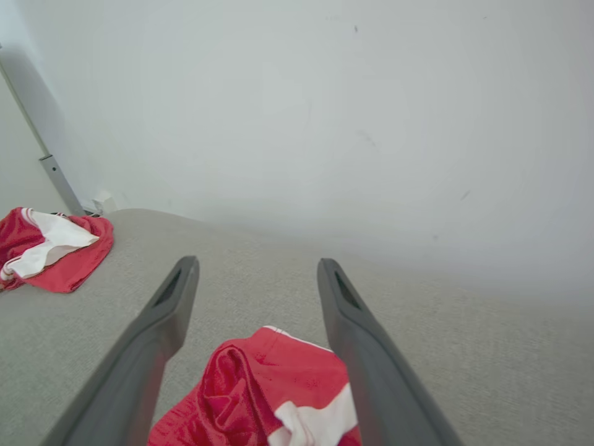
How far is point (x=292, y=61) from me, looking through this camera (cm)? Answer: 50.1 cm.
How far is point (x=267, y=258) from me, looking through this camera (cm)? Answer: 40.2 cm.
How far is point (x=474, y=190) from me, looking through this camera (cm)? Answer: 48.6 cm.
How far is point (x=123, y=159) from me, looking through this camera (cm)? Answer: 91.2 cm.
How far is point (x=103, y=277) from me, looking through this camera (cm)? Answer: 37.9 cm.
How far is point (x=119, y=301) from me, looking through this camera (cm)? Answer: 33.8 cm.
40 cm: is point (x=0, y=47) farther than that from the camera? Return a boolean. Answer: True
